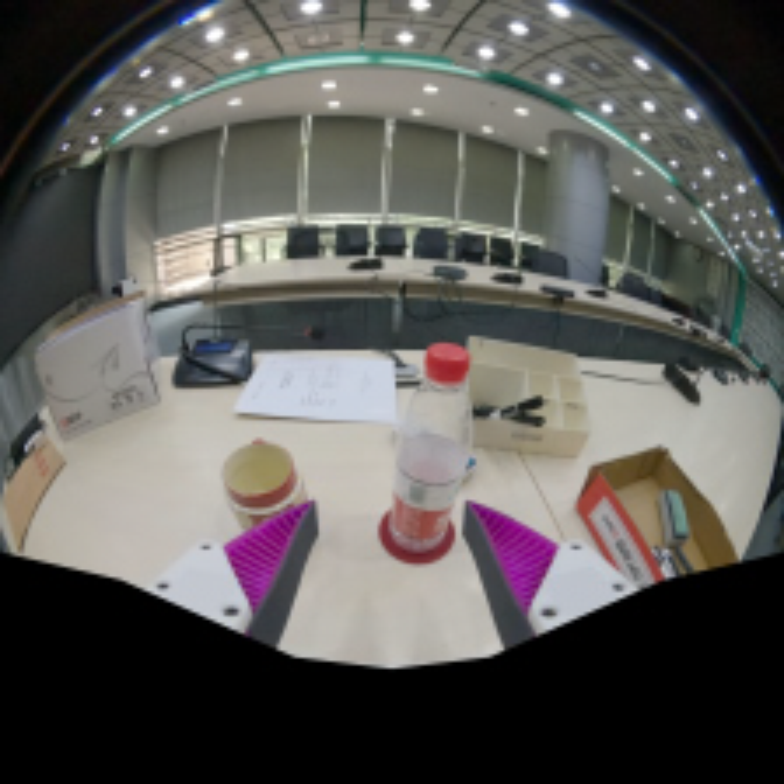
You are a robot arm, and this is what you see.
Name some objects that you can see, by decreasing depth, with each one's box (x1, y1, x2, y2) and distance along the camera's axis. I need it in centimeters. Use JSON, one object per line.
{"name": "black office chair", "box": [518, 242, 539, 270], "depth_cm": 503.8}
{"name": "black office chair", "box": [490, 238, 514, 266], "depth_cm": 496.9}
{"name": "black office chair", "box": [455, 231, 486, 262], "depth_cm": 475.0}
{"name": "black office chair", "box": [374, 224, 406, 256], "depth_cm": 433.4}
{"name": "black office chair", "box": [413, 228, 448, 259], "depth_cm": 429.6}
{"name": "black office chair", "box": [336, 224, 368, 256], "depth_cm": 408.5}
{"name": "black office chair", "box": [287, 224, 322, 259], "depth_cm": 368.5}
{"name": "black office chair", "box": [528, 248, 567, 280], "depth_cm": 300.7}
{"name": "black office chair", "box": [616, 273, 651, 301], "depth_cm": 279.1}
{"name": "white paper sheet", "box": [234, 357, 396, 424], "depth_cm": 58.1}
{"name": "beige organizer box", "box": [469, 336, 592, 458], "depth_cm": 49.9}
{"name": "red round coaster", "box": [378, 511, 455, 564], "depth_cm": 31.7}
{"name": "plastic bottle", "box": [388, 343, 472, 556], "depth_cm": 21.4}

